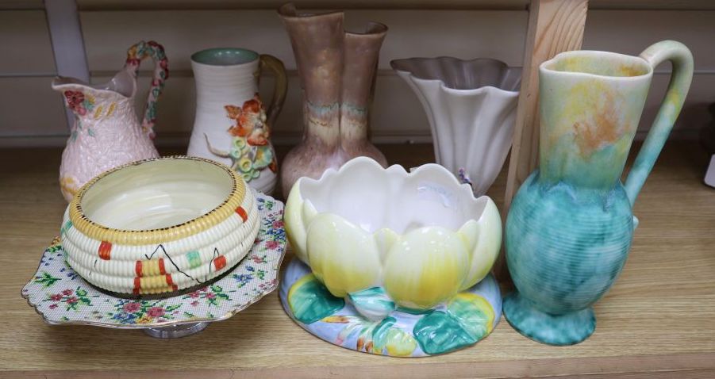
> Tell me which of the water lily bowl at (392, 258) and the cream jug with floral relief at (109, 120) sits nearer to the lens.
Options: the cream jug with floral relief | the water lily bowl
the water lily bowl
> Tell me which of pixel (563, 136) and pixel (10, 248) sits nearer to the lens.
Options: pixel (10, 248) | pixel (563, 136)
pixel (563, 136)
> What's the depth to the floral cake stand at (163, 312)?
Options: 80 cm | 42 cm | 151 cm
80 cm
